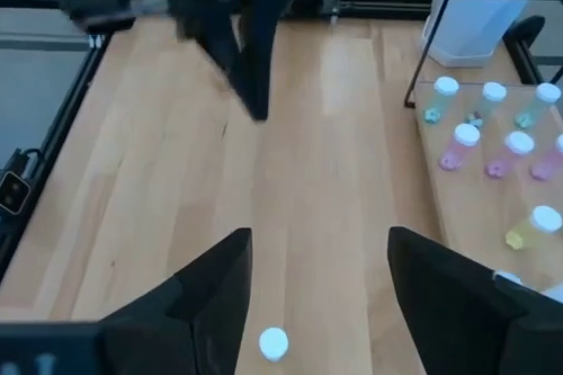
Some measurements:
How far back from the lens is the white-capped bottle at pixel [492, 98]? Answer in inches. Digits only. 17.4
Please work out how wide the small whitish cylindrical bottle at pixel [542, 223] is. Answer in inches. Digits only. 1.2
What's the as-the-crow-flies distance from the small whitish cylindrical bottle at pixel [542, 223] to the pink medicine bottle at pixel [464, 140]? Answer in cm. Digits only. 11.3
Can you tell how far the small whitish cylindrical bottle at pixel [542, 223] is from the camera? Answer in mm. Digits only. 347
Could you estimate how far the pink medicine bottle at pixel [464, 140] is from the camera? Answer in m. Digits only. 0.404
